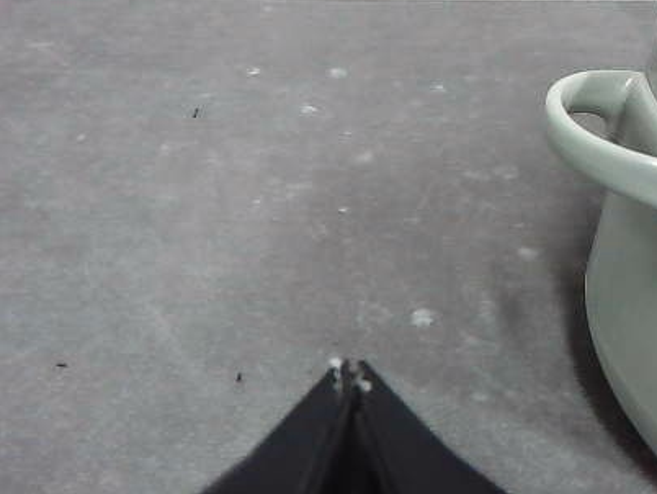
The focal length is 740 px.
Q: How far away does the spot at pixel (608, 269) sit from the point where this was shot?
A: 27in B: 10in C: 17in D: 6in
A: B
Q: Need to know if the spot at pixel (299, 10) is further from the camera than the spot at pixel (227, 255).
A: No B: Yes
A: B
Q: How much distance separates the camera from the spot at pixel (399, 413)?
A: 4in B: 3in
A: A
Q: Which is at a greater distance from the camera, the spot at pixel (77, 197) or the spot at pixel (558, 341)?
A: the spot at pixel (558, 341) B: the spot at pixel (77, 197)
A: B
